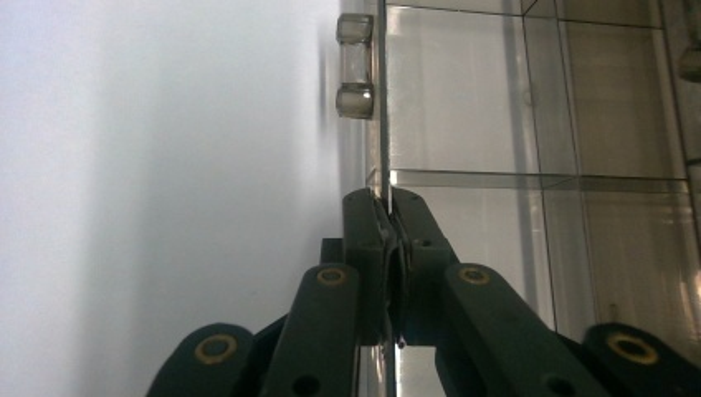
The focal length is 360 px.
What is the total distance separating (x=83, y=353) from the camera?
0.116m

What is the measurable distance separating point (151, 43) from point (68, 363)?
113 mm

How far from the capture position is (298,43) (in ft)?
0.455

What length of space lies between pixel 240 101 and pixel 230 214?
42 millimetres

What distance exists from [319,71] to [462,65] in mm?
58

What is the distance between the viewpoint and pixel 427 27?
14.7 centimetres

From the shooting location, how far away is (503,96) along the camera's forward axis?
0.139 m

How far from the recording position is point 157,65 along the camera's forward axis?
0.131 m

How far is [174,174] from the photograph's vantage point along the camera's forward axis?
0.415ft

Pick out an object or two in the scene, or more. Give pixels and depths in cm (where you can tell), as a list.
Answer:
- small clear latch (356, 66)
- mat (166, 166): 12.7 cm
- lid (382, 124)

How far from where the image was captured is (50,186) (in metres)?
0.122

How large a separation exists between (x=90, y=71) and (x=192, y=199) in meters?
0.060

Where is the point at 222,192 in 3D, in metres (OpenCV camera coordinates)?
(-0.045, -0.002, 0.128)

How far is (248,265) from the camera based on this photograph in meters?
0.125

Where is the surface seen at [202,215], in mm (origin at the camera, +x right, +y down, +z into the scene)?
(-52, 6, 126)
